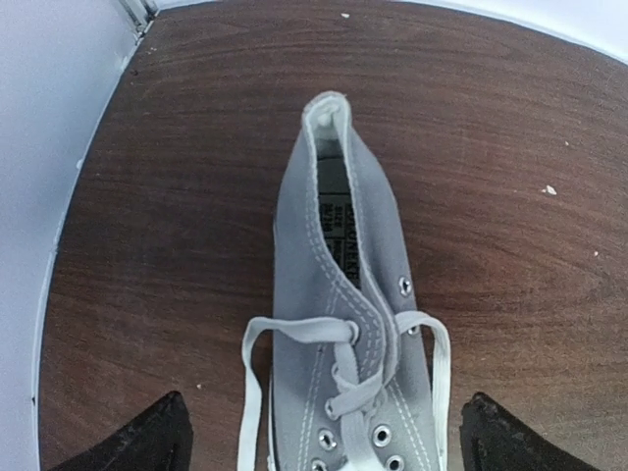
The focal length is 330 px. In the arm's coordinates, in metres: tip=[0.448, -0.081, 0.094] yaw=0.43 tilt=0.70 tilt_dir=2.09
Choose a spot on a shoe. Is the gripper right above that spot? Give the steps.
Shoe: pixel (354, 407)
Going straight down, the gripper lands at: (329, 404)
Error right in the image ≈ 0.010 m
Error up in the image ≈ 0.000 m
Image right, in the arm's axes = (cos(yaw), sin(yaw)) = (cos(0.43), sin(0.43)) = (0.909, 0.417)
Image up, in the arm's axes = (-sin(yaw), cos(yaw)) = (-0.417, 0.909)
Move = error right * image right + error up * image up = 0.010 * (0.909, 0.417) + 0.000 * (-0.417, 0.909) = (0.009, 0.004) m
Target = tip + move = (0.448, -0.081) + (0.009, 0.004) = (0.457, -0.077) m
Length of the move = sqrt(0.009^2 + 0.004^2) = 0.010 m
Lined up (within 0.02 m)? 0.010 < 0.02, so yes
